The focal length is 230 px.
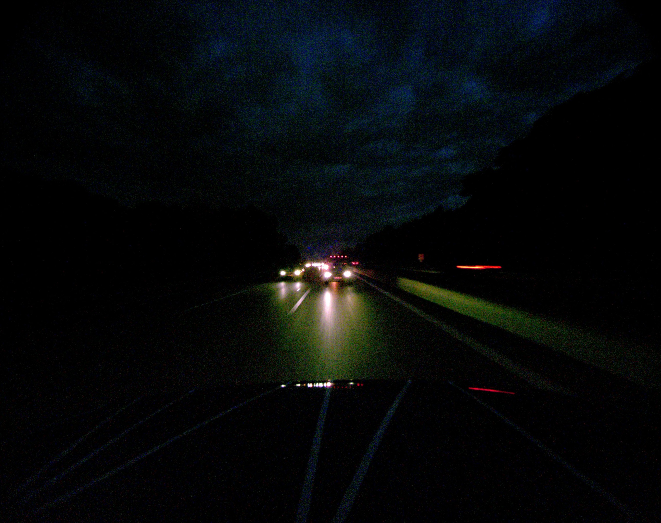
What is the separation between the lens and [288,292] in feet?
43.7

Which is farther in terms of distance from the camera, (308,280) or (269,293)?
(308,280)

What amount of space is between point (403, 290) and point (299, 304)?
5.28 metres

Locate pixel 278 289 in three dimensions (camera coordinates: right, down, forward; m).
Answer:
(-3.35, 1.60, 14.51)

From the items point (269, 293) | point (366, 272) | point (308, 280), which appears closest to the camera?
point (269, 293)

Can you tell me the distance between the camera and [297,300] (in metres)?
10.4

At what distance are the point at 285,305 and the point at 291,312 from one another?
1.44 m

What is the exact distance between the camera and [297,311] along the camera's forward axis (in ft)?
25.7

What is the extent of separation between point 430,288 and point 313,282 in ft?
38.7

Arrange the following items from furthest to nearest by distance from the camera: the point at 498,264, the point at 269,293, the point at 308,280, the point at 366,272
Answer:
the point at 366,272, the point at 308,280, the point at 498,264, the point at 269,293

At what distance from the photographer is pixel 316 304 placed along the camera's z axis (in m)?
9.07

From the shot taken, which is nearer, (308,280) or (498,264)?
(498,264)

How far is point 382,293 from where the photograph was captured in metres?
11.5

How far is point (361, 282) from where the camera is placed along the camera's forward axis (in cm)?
1751

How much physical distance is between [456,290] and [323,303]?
478cm

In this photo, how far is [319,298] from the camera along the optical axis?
35.2 ft

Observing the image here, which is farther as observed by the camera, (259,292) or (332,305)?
(259,292)

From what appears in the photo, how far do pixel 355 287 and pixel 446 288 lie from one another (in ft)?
24.3

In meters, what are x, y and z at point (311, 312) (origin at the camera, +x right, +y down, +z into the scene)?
(-0.67, 1.61, 7.76)

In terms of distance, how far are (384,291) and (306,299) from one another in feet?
13.7

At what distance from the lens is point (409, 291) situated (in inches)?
415

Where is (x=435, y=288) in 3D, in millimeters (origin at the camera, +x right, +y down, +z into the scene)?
(3613, 868, 8091)

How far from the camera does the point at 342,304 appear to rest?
8.99 meters
